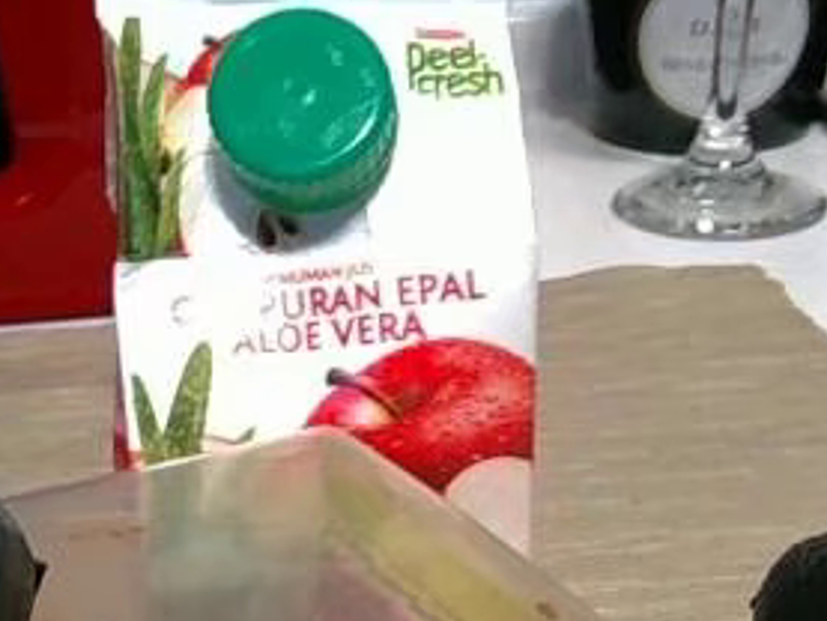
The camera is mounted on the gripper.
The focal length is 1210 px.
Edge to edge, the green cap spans 2.7cm.
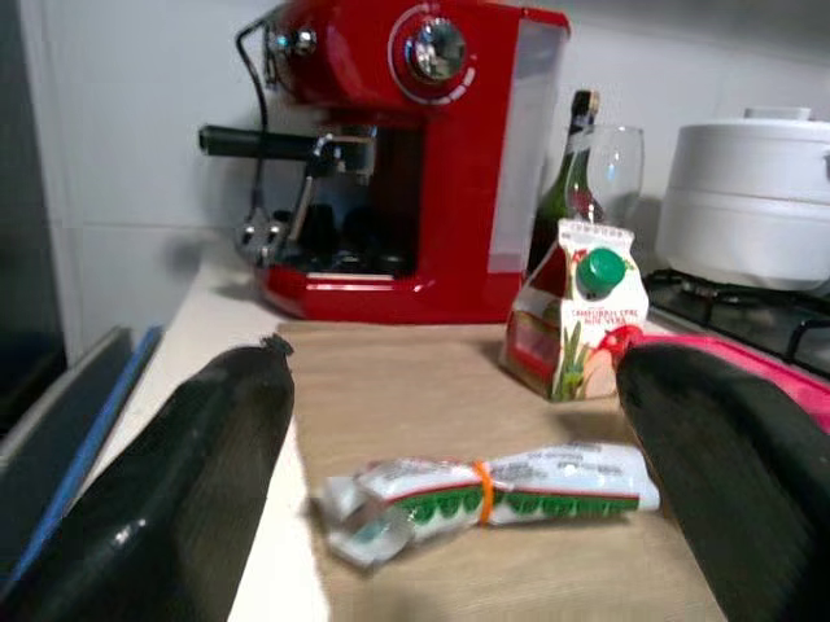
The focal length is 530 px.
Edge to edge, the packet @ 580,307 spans 8.2cm.
